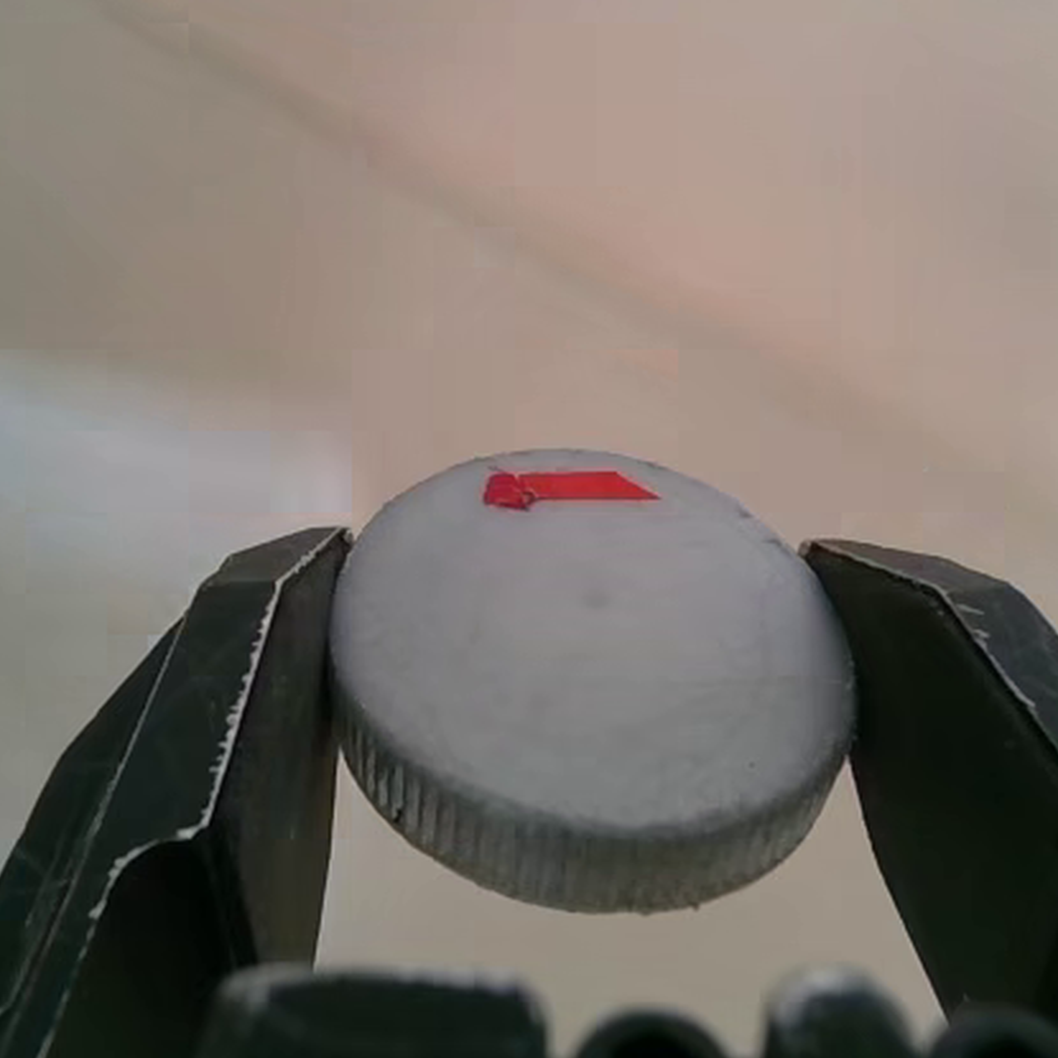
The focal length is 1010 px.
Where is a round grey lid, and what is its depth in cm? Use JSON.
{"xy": [595, 679], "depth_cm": 8.1}
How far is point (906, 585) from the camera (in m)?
0.081
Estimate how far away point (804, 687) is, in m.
0.082
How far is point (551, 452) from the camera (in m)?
0.107
